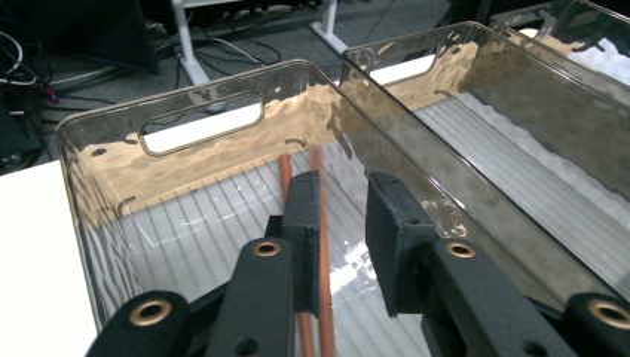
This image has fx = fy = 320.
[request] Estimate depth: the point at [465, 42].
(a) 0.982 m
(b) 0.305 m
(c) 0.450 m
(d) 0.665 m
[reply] b
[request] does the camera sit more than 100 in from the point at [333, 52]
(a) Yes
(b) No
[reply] b
